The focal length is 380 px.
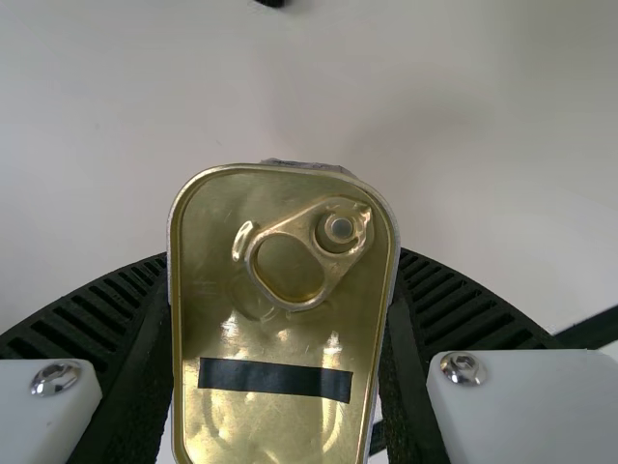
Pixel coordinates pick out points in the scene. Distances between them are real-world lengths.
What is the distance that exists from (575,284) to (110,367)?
233 mm

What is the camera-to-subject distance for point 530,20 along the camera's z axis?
195 mm

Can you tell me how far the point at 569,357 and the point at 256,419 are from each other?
7.2 cm

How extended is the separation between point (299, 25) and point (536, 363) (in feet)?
0.639

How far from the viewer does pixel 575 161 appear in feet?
0.664

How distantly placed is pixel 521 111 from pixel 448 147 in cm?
4.3

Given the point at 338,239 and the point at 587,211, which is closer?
the point at 338,239

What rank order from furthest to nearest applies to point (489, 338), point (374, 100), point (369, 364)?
point (374, 100)
point (369, 364)
point (489, 338)

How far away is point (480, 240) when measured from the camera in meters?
0.210

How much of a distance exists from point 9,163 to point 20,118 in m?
0.027

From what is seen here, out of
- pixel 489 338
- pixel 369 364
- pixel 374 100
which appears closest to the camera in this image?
pixel 489 338

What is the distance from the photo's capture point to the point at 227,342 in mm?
96

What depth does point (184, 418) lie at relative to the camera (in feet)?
0.323

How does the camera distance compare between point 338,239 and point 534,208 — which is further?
point 534,208

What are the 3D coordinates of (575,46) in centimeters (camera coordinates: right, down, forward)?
(13.9, -9.6, 19.5)

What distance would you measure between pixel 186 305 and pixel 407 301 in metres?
0.054

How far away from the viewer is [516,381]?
2.40 inches

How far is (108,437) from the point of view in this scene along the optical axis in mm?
60

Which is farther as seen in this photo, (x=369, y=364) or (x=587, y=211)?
(x=587, y=211)

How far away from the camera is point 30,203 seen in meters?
0.218

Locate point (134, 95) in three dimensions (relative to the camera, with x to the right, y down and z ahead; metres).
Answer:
(-0.097, -0.075, 0.208)

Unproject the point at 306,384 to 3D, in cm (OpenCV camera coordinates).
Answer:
(-0.1, 3.9, 9.6)

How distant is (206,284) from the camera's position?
0.094 metres
